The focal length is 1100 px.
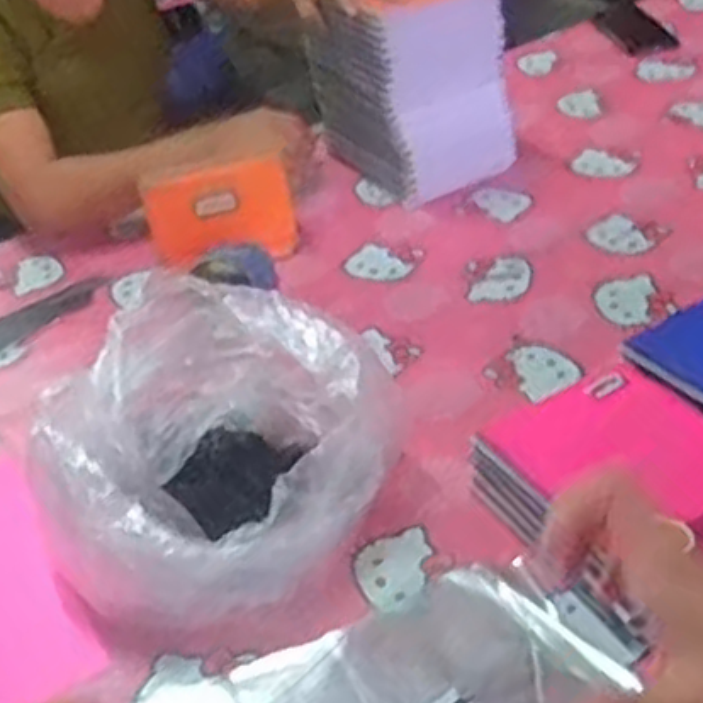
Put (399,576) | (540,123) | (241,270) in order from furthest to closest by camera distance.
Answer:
(540,123)
(241,270)
(399,576)

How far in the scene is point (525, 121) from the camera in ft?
4.707

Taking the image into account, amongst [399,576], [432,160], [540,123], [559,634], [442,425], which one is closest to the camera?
[559,634]

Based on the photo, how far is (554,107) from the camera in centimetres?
146.1

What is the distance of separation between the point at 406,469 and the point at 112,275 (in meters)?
0.499

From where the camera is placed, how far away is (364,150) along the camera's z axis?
135.6 centimetres

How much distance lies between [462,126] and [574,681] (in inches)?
27.69

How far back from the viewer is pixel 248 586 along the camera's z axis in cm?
82.4

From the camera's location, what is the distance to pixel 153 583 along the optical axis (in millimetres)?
782

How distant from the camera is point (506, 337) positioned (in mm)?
1087

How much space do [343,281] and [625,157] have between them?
421 mm

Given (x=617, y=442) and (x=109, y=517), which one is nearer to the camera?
(x=109, y=517)

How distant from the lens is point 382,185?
4.454 ft

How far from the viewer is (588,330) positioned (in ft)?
3.508

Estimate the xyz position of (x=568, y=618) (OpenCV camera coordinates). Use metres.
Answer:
(0.151, 0.186, 0.779)

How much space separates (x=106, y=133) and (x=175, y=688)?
96.9 cm

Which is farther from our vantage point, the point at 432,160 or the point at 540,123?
the point at 540,123

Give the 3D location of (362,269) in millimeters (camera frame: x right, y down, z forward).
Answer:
(12, -92, 1223)

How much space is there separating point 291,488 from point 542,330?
0.373m

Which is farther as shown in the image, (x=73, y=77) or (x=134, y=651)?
(x=73, y=77)

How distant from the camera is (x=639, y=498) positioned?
0.467m

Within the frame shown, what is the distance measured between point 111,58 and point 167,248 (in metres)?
0.407

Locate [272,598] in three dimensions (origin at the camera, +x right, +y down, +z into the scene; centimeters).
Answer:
(-5.9, 18.3, 82.9)
